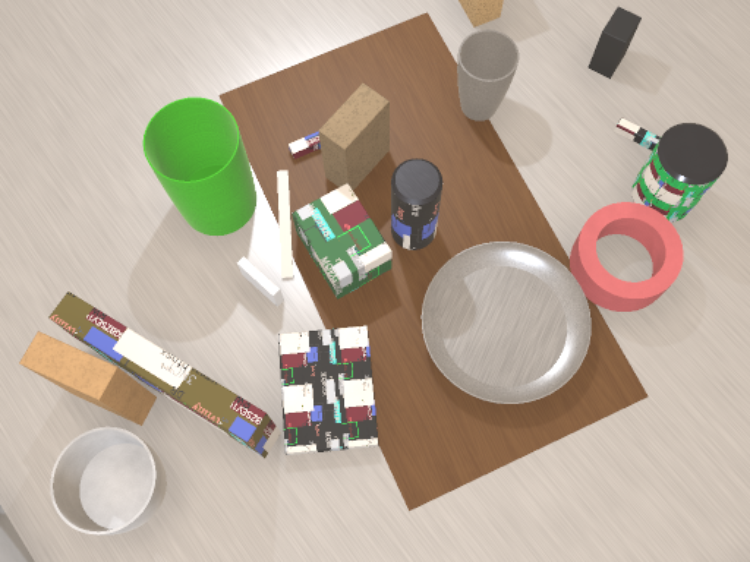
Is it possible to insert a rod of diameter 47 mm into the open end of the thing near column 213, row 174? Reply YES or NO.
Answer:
YES.
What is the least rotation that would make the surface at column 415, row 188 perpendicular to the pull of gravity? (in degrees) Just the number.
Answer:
0
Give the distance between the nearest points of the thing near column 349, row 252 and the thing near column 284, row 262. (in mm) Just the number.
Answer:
7
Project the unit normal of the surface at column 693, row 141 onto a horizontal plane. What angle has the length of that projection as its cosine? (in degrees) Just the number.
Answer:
90
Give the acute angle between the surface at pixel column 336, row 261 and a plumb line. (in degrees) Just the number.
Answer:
90
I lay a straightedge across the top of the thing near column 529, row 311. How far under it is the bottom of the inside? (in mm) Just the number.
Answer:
20
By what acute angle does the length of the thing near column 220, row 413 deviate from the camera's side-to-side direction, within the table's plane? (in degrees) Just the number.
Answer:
31
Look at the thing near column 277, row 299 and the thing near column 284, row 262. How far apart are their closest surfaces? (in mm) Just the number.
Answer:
17
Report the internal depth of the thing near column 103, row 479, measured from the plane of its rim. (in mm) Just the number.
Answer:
62
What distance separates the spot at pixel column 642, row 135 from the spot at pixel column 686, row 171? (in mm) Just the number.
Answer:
133
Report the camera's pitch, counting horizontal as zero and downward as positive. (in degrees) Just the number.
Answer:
71
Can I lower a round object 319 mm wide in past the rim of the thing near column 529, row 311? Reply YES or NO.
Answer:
NO.
